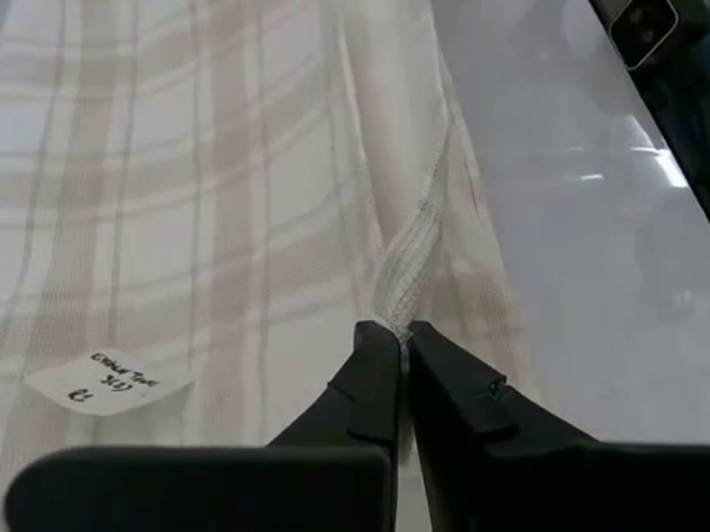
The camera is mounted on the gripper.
**Question:** Estimate the camera's range to the surface at column 606, row 28.
A: 0.57 m
B: 0.12 m
C: 0.34 m
D: 0.20 m
**Answer:** C

**Question:** What distance separates the small white tag at column 111, row 381 from the surface at column 120, row 258?
A: 0.10 m
B: 0.06 m
**Answer:** B

**Question:** Which of these two is further from the camera: the surface at column 95, row 137, the small white tag at column 111, row 381?
A: the small white tag at column 111, row 381
B: the surface at column 95, row 137
**Answer:** B

**Question:** Estimate the real-world distance between the surface at column 365, row 386 and the surface at column 95, row 137.
A: 0.25 m
B: 0.42 m
**Answer:** A

**Question:** What's the distance from my viewpoint to the surface at column 544, row 346?
A: 0.46 m
B: 0.13 m
C: 0.07 m
D: 0.24 m
**Answer:** D

